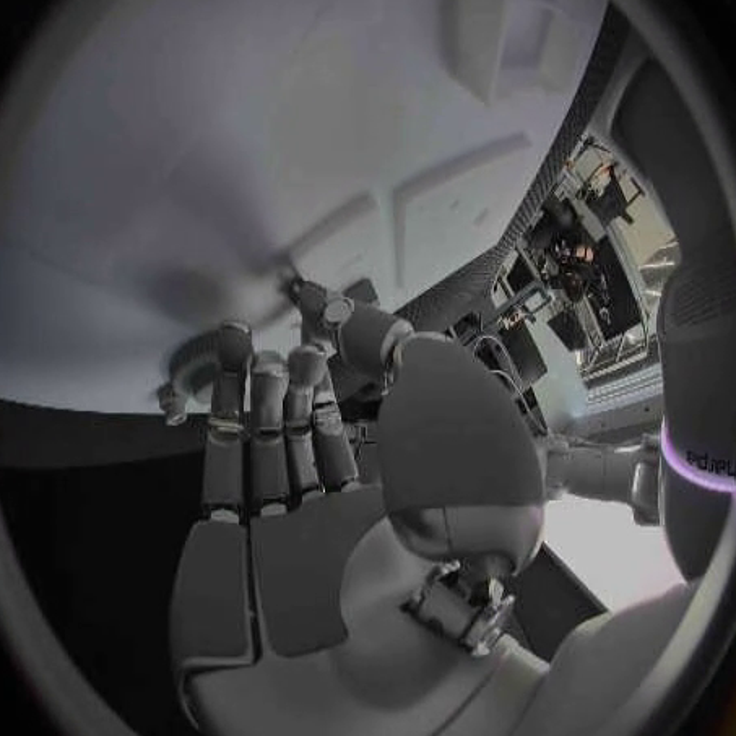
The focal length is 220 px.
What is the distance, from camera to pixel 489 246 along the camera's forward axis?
0.242 metres

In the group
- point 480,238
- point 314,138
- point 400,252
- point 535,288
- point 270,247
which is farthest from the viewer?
point 535,288

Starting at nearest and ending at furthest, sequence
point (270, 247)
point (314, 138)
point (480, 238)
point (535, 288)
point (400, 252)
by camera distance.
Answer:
point (314, 138) → point (270, 247) → point (400, 252) → point (480, 238) → point (535, 288)

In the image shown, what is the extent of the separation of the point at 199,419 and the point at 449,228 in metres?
0.296

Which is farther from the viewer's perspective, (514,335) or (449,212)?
(514,335)

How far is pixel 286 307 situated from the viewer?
0.459 ft

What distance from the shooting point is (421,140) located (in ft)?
0.264

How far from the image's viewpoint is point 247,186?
62 millimetres

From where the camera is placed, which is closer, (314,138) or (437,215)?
(314,138)

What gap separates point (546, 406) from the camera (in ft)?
8.077

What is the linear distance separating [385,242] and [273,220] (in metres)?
0.077

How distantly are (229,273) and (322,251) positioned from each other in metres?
0.048

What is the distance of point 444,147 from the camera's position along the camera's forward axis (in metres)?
0.089

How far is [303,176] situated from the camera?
0.236 ft

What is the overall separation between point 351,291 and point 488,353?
1.143 meters

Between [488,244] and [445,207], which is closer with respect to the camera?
[445,207]

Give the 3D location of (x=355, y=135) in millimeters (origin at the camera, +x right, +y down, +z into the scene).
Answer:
(-5, -73, 67)

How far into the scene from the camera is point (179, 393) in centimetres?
11.5

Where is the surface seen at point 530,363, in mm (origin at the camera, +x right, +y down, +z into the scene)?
(929, -17, 1049)

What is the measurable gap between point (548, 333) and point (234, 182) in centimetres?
347.9

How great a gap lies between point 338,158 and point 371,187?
0.026 meters

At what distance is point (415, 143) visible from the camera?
81 mm

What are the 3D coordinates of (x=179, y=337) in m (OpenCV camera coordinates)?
(-0.107, -0.013, 0.095)
